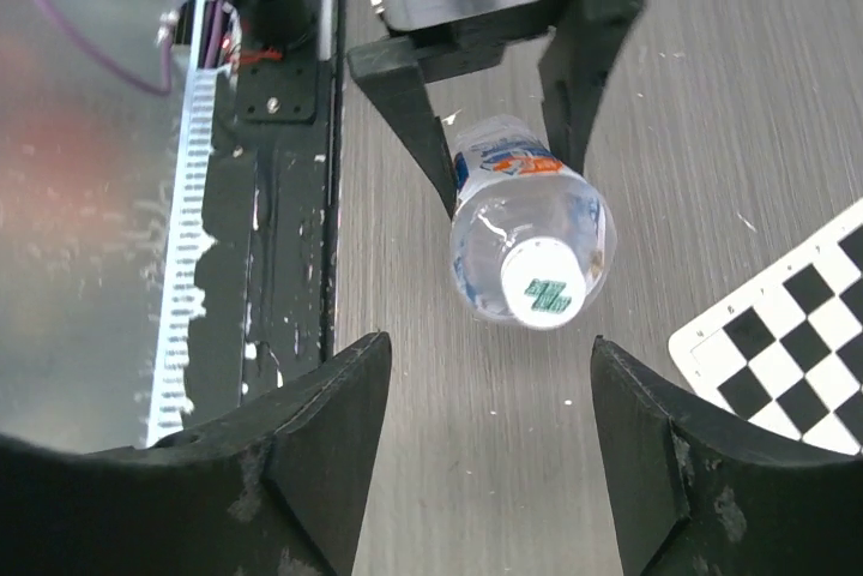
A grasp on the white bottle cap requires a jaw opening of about three centimetres.
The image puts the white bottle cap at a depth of nineteen centimetres.
